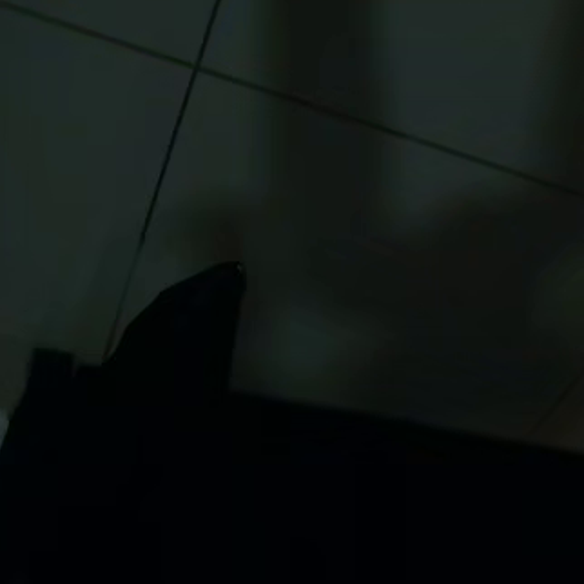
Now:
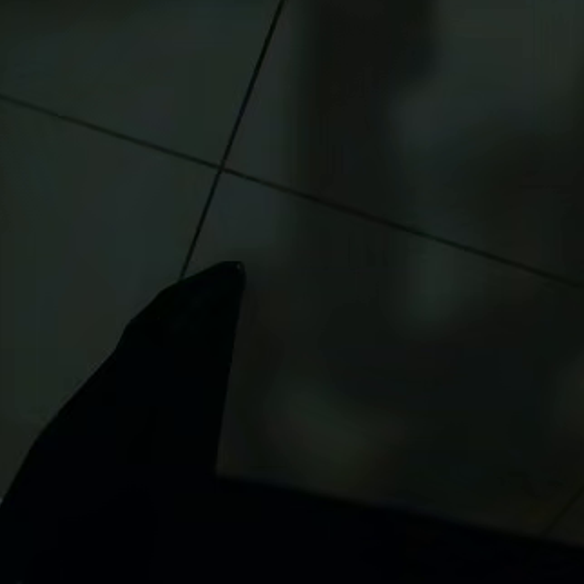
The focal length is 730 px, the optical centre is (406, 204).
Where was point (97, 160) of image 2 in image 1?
[64, 59]
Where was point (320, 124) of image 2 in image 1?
[299, 19]
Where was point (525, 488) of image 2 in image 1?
[506, 392]
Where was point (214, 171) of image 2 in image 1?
[190, 70]
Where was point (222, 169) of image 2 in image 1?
[197, 69]
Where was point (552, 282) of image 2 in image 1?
[536, 185]
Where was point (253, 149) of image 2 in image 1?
[229, 47]
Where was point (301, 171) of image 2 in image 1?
[280, 70]
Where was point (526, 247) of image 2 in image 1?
[511, 150]
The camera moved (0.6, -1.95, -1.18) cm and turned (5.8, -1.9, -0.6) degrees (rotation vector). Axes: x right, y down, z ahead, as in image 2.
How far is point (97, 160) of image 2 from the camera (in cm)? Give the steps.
In image 1: (64, 59)
Lens distortion: small
With the camera's turn undone = (64, 59) rotated by (-5.8, 1.9, 0.6) degrees = (99, 133)
Disparity in y = 133 - 160 = -27 px
Pixels from centre = 133 - 204 = -71 px
Depth = (focal length · move down - pixels from centre · move ahead) / disparity = (730 · (-1.95) - (-71) · (-1.18)) / (-27) = (-1423.5 - 83.78) / (-27) = -1507.28 / (-27) = 55.8 cm
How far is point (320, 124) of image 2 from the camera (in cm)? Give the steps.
In image 1: (299, 19)
Lens distortion: small
With the camera's turn undone = (299, 19) rotated by (-5.8, 1.9, 0.6) degrees = (327, 96)
Disparity in y = 96 - 124 = -28 px
Pixels from centre = 96 - 204 = -108 px
Depth = (focal length · move down - pixels from centre · move ahead) / disparity = (730 · (-1.95) - (-108) · (-1.18)) / (-28) = (-1423.5 - 127.44) / (-28) = -1550.94 / (-28) = 55.4 cm
